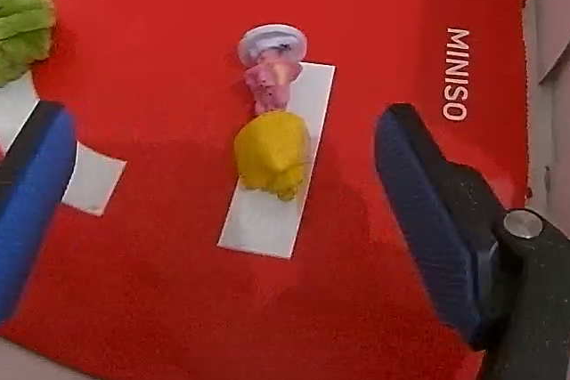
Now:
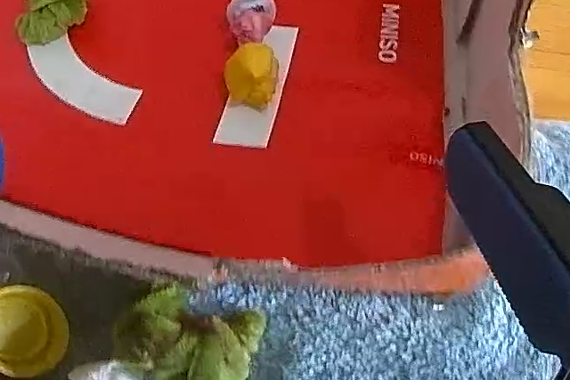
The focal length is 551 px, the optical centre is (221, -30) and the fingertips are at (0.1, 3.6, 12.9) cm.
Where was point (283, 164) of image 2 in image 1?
[313, 278]
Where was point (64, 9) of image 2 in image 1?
[20, 45]
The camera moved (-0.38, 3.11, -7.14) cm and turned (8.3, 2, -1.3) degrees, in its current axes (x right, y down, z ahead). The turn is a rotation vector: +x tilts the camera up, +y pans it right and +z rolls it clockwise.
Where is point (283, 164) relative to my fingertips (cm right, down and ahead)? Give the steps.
Match in image 1: (313, 278)
Lens distortion: too large to triangulate
Depth by eye ~ 18.6 cm
Right of the camera ~ 2.2 cm
Down from the camera ~ 6.9 cm
From the fingertips = (right, down, depth) - fingertips = (2.2, 6.9, 18.6) - (0.1, 3.6, 12.9) = (2.1, 3.3, 5.7) cm
Would the fingertips close on that exact spot? no
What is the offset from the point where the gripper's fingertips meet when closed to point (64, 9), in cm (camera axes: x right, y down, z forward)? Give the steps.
Match in image 1: (20, 45)
Lens distortion: noticeable, but triangulation still works here
Corrected for the turn = (20, 45) rotated by (-8.3, -2, 1.3) degrees = (-11, 125)
Disparity in y = 125 - 9 = 116 px
Pixels from centre = 125 - (-30) = 155 px
Depth = (focal length * move down - pixels from centre * move ahead) / disparity = (551 * 3.11 - 155 * (-7.14)) / 116 = (1713.61 - (-1106.7)) / 116 = 2820.31 / 116 = 24.3 cm
Right of the camera ~ -7.2 cm
Down from the camera ~ 1.8 cm
From the fingertips = (right, down, depth) - fingertips = (-7.2, 1.8, 24.3) - (0.1, 3.6, 12.9) = (-7.3, -1.8, 11.4) cm
Would the fingertips close on that exact spot? no
